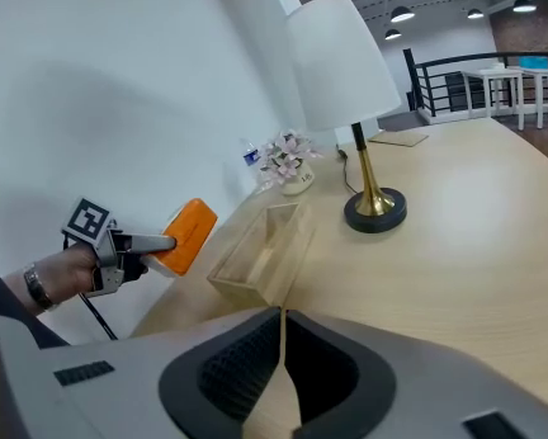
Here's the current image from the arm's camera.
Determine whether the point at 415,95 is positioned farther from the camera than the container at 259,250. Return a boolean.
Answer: true
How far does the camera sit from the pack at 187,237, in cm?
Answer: 33.8cm from the camera.
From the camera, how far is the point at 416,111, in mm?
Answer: 3352mm from the camera.
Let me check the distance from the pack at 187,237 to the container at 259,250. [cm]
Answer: Looks like 16.1cm.
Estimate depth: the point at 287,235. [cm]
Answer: The camera is 32.8cm from the point at 287,235.
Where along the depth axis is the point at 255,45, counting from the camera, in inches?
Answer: 34.5in, roughly.
